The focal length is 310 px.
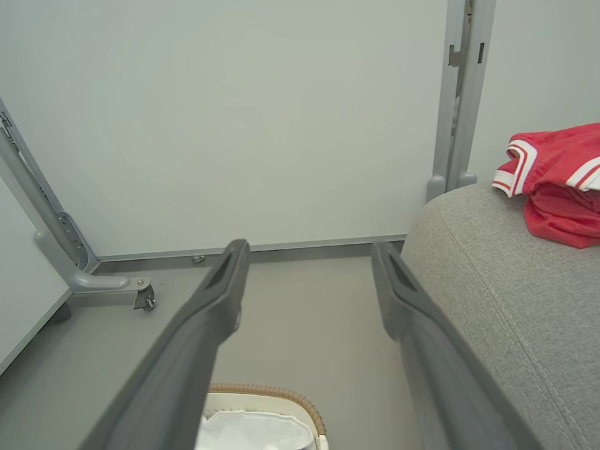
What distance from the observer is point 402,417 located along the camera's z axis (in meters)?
0.505

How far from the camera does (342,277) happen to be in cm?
80.2

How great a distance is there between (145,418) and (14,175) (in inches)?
35.17

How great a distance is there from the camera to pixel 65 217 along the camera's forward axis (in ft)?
2.696

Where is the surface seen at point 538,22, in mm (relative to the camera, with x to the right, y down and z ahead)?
(437, -372, 541)

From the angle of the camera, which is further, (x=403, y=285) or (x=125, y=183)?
(x=125, y=183)

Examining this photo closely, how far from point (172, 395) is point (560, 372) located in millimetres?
275

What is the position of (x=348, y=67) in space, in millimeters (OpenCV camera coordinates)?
(96, -310, 603)

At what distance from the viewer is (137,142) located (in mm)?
706

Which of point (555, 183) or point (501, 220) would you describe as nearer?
point (555, 183)

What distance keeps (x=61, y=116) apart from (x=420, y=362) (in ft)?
2.883

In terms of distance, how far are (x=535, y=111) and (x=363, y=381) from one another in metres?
0.646

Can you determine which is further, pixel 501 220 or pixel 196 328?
pixel 501 220

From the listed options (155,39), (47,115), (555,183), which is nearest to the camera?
(555,183)

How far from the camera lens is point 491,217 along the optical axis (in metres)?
0.363

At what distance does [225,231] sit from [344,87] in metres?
0.466

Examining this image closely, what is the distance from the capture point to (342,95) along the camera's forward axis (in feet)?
2.071

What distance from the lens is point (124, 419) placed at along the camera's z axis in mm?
55

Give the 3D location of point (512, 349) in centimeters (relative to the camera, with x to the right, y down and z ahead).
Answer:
(17.5, 10.2, 24.9)

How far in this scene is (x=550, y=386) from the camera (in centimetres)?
21.4

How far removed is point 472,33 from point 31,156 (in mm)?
1020

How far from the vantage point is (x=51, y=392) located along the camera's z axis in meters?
0.637

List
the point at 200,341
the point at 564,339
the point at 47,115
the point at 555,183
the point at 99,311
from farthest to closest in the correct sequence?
1. the point at 99,311
2. the point at 47,115
3. the point at 555,183
4. the point at 564,339
5. the point at 200,341
